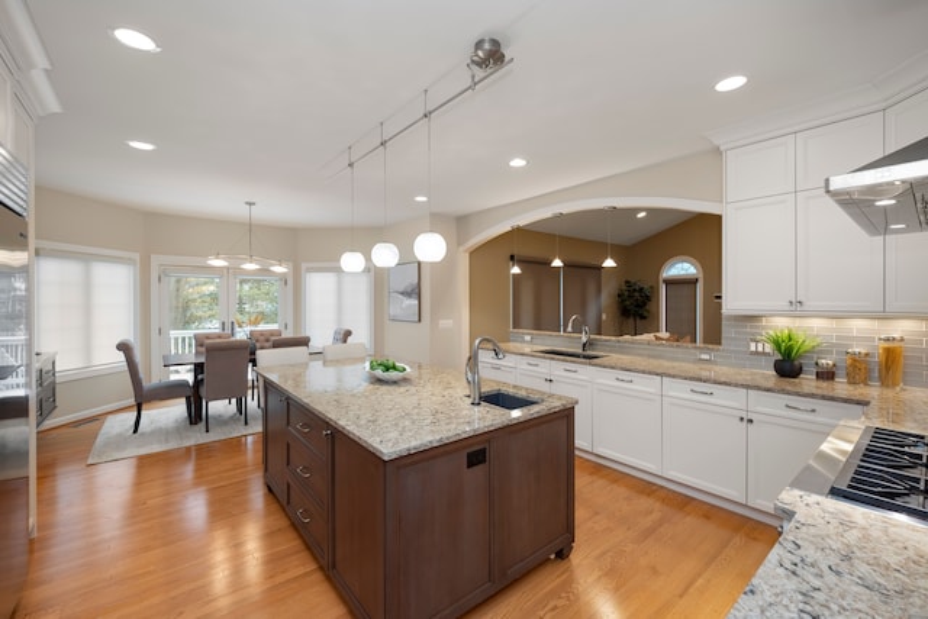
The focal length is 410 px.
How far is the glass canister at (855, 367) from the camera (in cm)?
260.4
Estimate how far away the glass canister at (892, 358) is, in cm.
249.4
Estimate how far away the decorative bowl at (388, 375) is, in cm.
274.9
